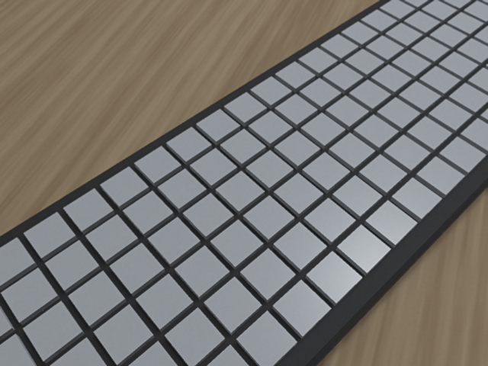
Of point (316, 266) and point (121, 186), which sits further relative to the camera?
point (121, 186)

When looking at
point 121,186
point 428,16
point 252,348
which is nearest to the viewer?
point 252,348

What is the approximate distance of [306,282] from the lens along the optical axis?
183 mm

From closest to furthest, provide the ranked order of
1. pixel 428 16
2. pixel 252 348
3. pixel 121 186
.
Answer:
1. pixel 252 348
2. pixel 121 186
3. pixel 428 16

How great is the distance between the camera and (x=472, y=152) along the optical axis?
0.219m

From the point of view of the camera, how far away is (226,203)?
0.672 feet

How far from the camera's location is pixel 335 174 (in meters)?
0.211

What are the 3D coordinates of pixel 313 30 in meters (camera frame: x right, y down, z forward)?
(0.047, -0.103, 0.303)

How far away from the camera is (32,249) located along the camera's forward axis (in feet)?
0.627

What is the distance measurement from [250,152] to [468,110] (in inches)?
4.72

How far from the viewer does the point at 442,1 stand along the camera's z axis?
295 mm

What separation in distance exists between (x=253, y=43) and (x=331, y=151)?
0.113 m

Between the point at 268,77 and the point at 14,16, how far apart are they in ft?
0.628

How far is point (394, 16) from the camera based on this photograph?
0.284 m

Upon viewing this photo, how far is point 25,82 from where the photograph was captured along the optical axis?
27.2cm

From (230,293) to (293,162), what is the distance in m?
0.072

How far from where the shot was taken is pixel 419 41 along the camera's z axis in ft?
0.899

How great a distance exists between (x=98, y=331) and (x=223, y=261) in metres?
0.055

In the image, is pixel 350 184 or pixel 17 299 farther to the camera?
pixel 350 184

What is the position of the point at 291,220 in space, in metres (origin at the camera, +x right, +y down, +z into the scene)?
(0.021, 0.017, 0.197)

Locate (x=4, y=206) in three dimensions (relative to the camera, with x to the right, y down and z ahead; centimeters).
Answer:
(-11.8, 1.1, 22.0)

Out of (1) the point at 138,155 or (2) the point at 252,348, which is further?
(1) the point at 138,155

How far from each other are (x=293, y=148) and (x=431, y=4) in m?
0.157
